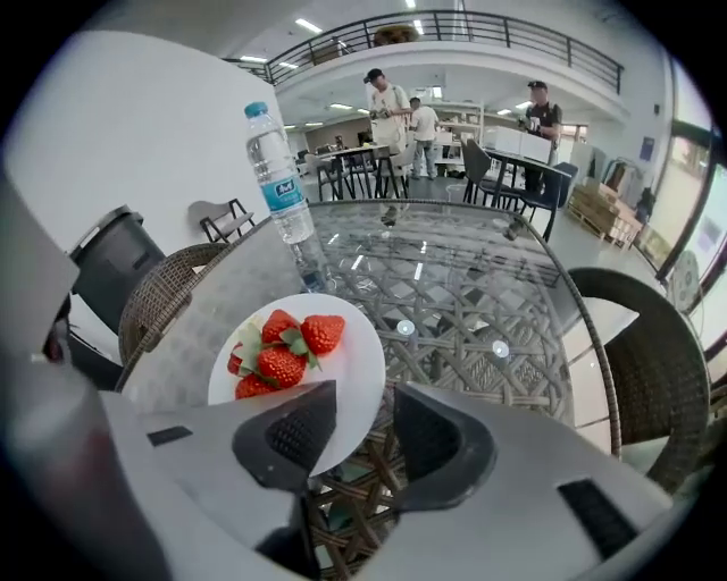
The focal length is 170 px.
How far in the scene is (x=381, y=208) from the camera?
13.22 inches

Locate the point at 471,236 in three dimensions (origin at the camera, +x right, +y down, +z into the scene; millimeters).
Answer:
(166, -88, 234)

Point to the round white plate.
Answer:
(347,373)

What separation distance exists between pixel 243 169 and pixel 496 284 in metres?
2.293

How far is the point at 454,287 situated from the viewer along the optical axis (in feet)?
0.572

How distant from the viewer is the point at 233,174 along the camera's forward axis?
128.8cm

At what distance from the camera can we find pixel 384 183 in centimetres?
198.5

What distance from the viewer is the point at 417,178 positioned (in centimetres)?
280.4

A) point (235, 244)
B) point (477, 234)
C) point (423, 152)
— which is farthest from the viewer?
point (423, 152)

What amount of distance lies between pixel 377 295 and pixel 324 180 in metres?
2.156

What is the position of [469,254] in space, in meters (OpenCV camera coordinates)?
(0.142, -0.052, 0.208)

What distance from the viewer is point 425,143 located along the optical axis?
228.6 centimetres

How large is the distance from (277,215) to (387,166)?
182.7 centimetres

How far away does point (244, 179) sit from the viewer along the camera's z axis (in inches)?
56.13

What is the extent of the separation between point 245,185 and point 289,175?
1.998 m

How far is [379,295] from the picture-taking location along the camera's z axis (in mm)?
182

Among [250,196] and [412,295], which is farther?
[250,196]

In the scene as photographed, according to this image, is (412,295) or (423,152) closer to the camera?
(412,295)
